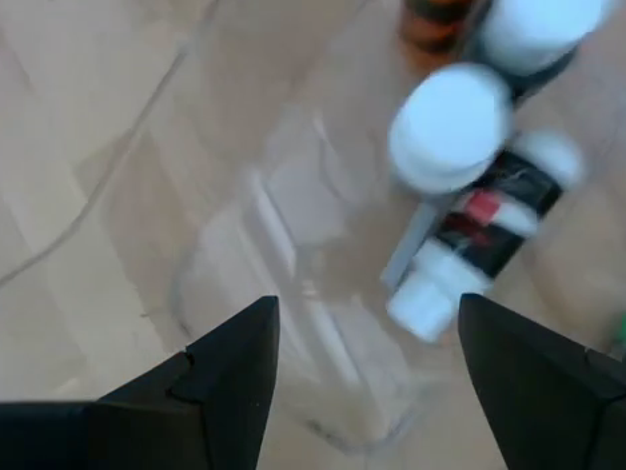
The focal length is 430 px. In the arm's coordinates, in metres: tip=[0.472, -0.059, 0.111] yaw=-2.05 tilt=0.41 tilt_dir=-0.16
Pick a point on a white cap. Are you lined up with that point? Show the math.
White cap: at (422, 307)
Spot straight below the gripper: (377, 281)
Offset right in the image ≈ 0.019 m
Offset up in the image ≈ -0.008 m
Image right, in the arm's axes = (cos(yaw), sin(yaw)) = (cos(-2.05), sin(-2.05)) = (-0.461, -0.887)
Image up, in the arm's axes = (-sin(yaw), cos(yaw)) = (0.887, -0.461)
Move = offset right × image right + offset up × image up = 0.019 × (-0.461, -0.887) + (-0.008) × (0.887, -0.461) = (-0.016, -0.013) m
New position = tip + move = (0.472, -0.059) + (-0.016, -0.013) = (0.456, -0.072) m
Distance to move = √((-0.016)² + (-0.013)²) = 0.021 m
Lined up (within 0.02 m)? 0.021 ≥ 0.02, so no
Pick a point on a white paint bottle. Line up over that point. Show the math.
White paint bottle: at (493, 218)
Spot straight below the gripper: (377, 281)
Offset right in the image ≈ 0.047 m
Offset up in the image ≈ 0.028 m
Image right, in the arm's axes = (cos(yaw), sin(yaw)) = (cos(-2.05), sin(-2.05)) = (-0.461, -0.887)
Image up, in the arm's axes = (-sin(yaw), cos(yaw)) = (0.887, -0.461)
Move = offset right × image right + offset up × image up = 0.047 × (-0.461, -0.887) + 0.028 × (0.887, -0.461) = (0.003, -0.055) m
New position = tip + move = (0.472, -0.059) + (0.003, -0.055) = (0.475, -0.114) m
Distance to move = √(0.003² + (-0.055)²) = 0.055 m
Lined up already (within 0.02 m)? 0.055 ≥ 0.02, so no
